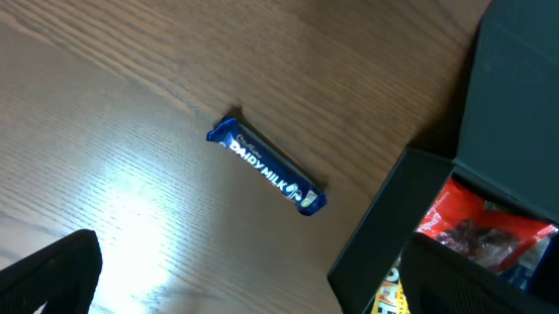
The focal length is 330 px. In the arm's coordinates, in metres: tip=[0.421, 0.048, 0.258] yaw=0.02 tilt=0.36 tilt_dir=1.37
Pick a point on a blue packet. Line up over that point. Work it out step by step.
Blue packet: pixel (230, 133)
Going straight down, the gripper lands at: (227, 141)
Gap right in the picture ≈ 0.004 m
Gap up in the picture ≈ 0.008 m
Picture right, in the arm's axes = (cos(yaw), sin(yaw)) = (cos(0.02), sin(0.02)) = (1.000, 0.020)
Picture up, in the arm's axes = (-sin(yaw), cos(yaw)) = (-0.020, 1.000)
Move = gap right × picture right + gap up × picture up = 0.004 × (1.000, 0.020) + 0.008 × (-0.020, 1.000) = (0.004, 0.008) m
Target = tip + move = (0.421, 0.048) + (0.004, 0.008) = (0.425, 0.056) m
Distance to move = √(0.004² + 0.008²) = 0.009 m
Already lined up (within 0.02 m)? 0.009 < 0.02, so yes
